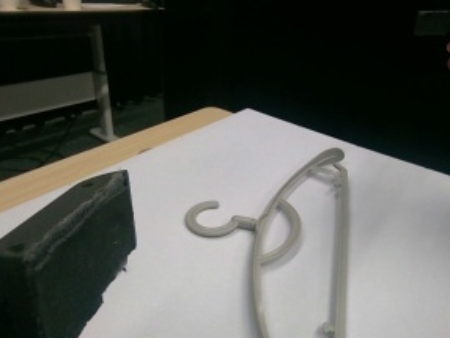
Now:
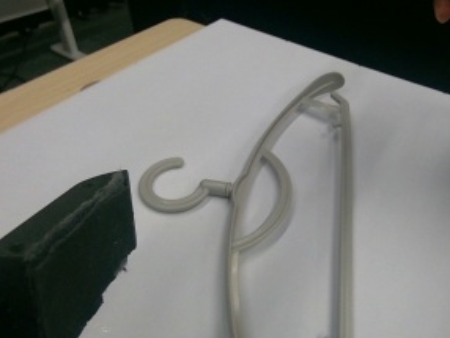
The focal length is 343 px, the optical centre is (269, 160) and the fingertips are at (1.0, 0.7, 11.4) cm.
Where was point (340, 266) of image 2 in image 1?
[338, 280]
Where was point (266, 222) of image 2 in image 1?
[282, 246]
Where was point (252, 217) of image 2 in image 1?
[270, 243]
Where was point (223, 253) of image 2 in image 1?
[249, 265]
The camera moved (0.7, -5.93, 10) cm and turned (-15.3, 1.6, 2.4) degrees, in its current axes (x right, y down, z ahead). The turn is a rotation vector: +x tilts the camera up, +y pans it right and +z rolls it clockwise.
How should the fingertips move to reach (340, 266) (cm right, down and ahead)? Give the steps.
Same point in image 1: (338, 280)
Lens distortion: small
Corrected for the turn = (338, 280) rotated by (15.3, -1.6, -2.4) degrees = (327, 181)
Shift in y = 181 - 266 = -85 px
Pixels from centre = 181 - 160 = 21 px
Depth = (focal length * move down - pixels from centre * move ahead) / shift = (343 * (-5.93) - 21 * 10) / (-85) = (-2033.99 - 210) / (-85) = -2243.99 / (-85) = 26.4 cm
Right of the camera = (x - centre x) * depth / focal length = (340 - 269) * 26.4 / 343 = 5.5 cm
Down from the camera = (y - centre y) * depth / focal length = (266 - 160) * 26.4 / 343 = 8.2 cm
Offset = (right, down, depth) - fingertips = (5.5, 8.2, 26.4) - (1.0, 0.7, 11.4) = (4.5, 7.5, 15.0) cm
If I closed now, would that point be between the fingertips? no
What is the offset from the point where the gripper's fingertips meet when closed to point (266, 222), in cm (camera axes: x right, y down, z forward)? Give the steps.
Same point in image 1: (282, 246)
Lens distortion: small
Corrected for the turn = (282, 246) rotated by (15.3, -1.6, -2.4) degrees = (274, 152)
Shift in y = 152 - 222 = -70 px
Pixels from centre = 152 - 160 = -8 px
Depth = (focal length * move down - pixels from centre * move ahead) / shift = (343 * (-5.93) - (-8) * 10) / (-70) = (-2033.99 - (-80)) / (-70) = -1953.99 / (-70) = 27.9 cm
Right of the camera = (x - centre x) * depth / focal length = (266 - 269) * 27.9 / 343 = -0.2 cm
Down from the camera = (y - centre y) * depth / focal length = (222 - 160) * 27.9 / 343 = 5.0 cm
Offset = (right, down, depth) - fingertips = (-0.2, 5.0, 27.9) - (1.0, 0.7, 11.4) = (-1.2, 4.3, 16.5) cm
If I closed now, would that point be between the fingertips? no
